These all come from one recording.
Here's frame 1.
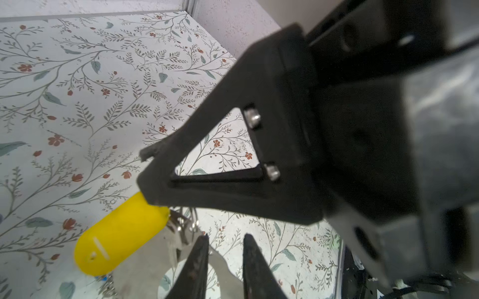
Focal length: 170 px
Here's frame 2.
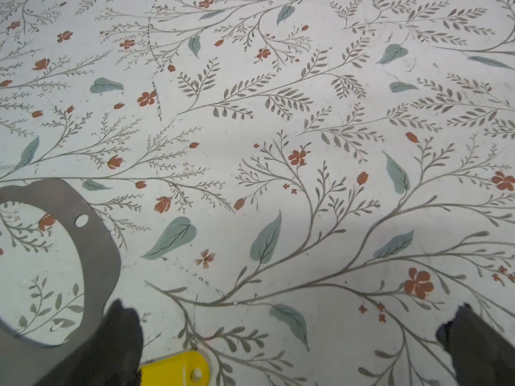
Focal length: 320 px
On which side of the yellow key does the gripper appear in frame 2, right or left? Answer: right
